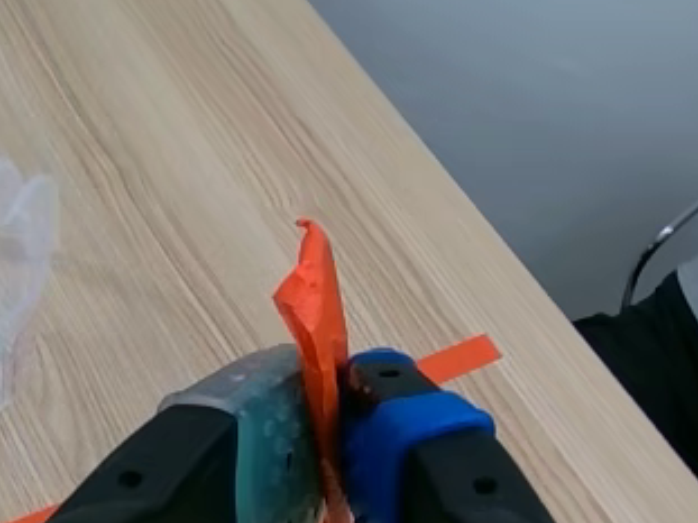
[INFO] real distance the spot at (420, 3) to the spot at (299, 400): 887 mm
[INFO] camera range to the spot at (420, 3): 954 mm
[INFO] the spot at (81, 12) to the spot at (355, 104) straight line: 203 mm
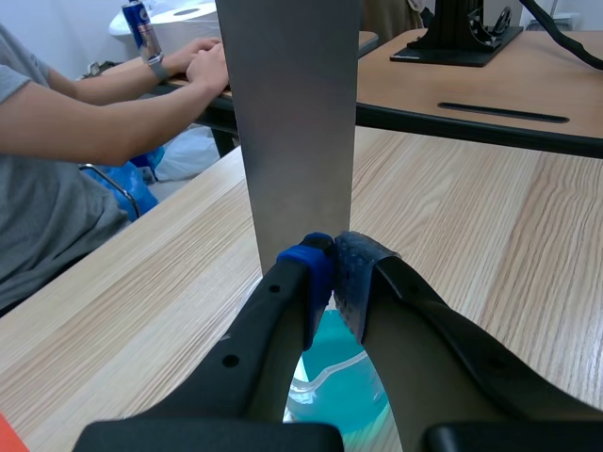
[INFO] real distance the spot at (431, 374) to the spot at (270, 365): 34 mm
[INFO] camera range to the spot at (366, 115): 618 mm
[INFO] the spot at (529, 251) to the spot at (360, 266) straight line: 288 mm
